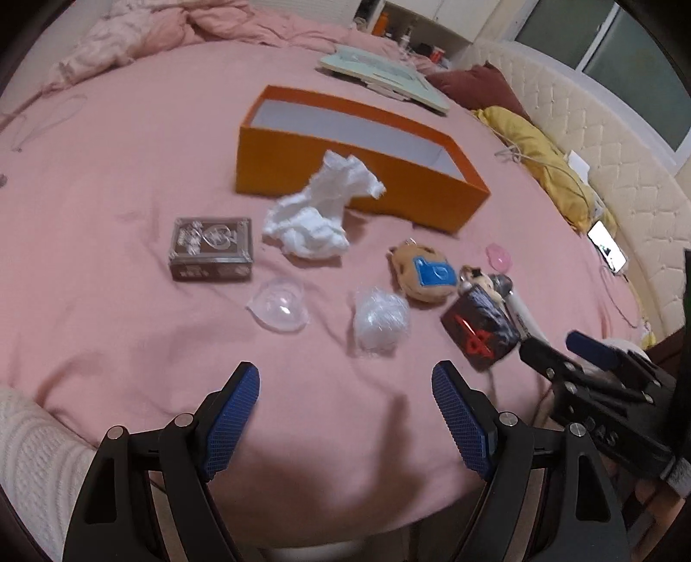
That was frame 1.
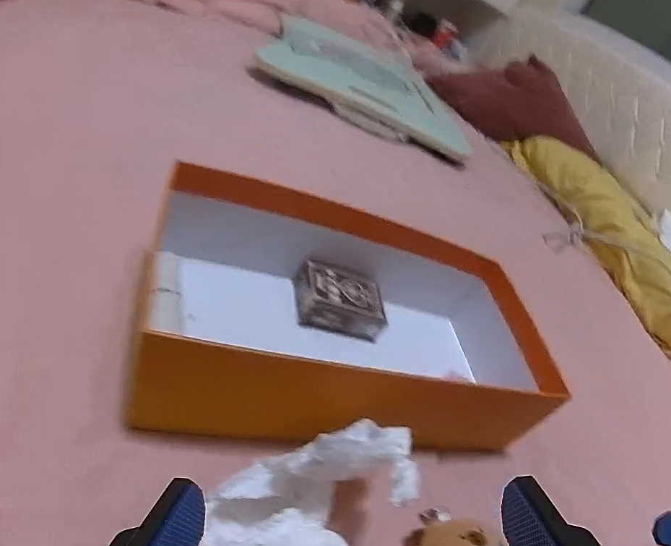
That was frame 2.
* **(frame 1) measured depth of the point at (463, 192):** 22 centimeters
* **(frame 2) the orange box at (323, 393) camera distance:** 18 centimeters
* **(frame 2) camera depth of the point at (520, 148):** 95 centimeters
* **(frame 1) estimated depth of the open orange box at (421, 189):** 22 centimeters
